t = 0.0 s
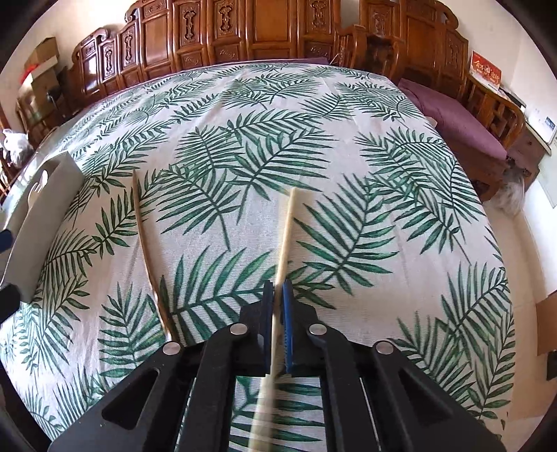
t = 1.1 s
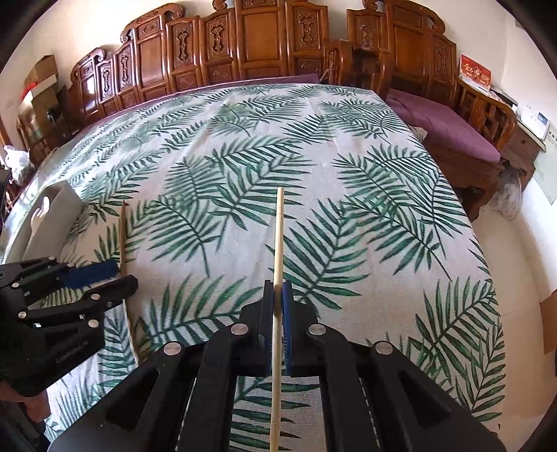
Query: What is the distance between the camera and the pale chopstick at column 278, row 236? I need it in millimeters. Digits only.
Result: 148
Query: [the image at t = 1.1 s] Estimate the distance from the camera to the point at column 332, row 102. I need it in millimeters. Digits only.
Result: 365
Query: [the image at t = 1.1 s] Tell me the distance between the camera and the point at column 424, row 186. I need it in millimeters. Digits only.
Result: 209
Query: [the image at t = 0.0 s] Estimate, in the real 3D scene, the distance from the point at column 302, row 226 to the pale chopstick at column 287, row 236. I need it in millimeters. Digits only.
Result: 14
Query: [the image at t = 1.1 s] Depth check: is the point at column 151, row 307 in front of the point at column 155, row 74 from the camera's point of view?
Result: Yes
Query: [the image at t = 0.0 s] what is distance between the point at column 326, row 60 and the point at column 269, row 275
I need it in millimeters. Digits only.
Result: 1118
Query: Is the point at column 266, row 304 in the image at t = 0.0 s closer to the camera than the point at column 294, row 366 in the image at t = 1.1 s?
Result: No
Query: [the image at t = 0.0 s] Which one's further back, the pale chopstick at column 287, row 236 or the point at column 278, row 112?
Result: point at column 278, row 112
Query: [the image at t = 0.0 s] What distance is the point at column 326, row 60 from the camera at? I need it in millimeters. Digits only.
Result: 774
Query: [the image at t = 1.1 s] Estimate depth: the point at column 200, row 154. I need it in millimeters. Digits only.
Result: 263
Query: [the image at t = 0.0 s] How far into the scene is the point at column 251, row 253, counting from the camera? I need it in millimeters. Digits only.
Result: 145
